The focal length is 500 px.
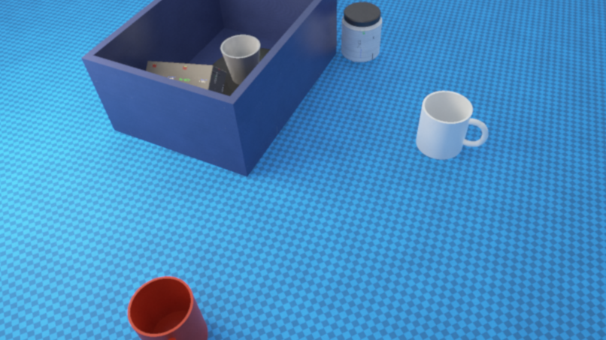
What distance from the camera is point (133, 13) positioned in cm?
126.2

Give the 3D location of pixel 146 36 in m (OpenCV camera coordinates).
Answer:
(-0.300, -0.256, 0.960)

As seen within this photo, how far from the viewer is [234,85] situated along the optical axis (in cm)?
104.5

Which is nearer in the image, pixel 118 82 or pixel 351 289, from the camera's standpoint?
pixel 351 289

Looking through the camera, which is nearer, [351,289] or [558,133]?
[351,289]

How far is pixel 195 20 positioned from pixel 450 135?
60.3 cm

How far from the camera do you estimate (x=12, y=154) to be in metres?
0.95

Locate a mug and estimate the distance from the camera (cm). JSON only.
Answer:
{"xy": [443, 133], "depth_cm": 84.4}

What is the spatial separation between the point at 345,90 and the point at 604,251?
548 millimetres

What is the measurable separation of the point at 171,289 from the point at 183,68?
0.43 meters

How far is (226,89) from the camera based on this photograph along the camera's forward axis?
3.381 feet

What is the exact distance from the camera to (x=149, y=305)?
0.67 metres

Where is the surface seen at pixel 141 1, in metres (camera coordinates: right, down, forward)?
(-0.418, -0.438, 1.300)

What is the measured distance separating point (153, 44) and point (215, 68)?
17.7cm

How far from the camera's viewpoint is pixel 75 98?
1047mm

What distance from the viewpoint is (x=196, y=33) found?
110.3 centimetres

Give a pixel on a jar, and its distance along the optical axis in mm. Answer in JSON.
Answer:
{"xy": [361, 31], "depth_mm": 1025}

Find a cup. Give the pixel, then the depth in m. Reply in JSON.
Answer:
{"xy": [240, 49], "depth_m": 1.047}

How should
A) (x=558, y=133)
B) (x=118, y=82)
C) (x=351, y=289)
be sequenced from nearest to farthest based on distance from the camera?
(x=351, y=289) < (x=118, y=82) < (x=558, y=133)

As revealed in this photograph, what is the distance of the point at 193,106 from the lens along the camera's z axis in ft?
2.64
